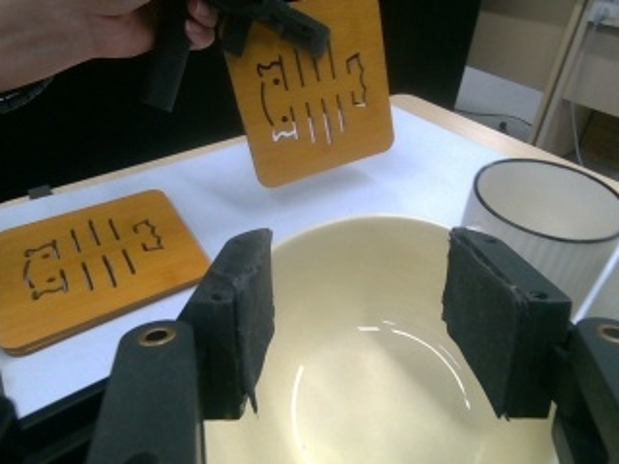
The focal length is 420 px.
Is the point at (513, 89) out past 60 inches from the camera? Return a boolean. True
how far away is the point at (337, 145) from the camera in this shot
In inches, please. Approx. 15 inches
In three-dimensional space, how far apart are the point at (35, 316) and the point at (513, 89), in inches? Approx. 111 inches
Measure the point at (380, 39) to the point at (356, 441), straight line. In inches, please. Approx. 13 inches
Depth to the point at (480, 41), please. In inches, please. Approx. 69 inches
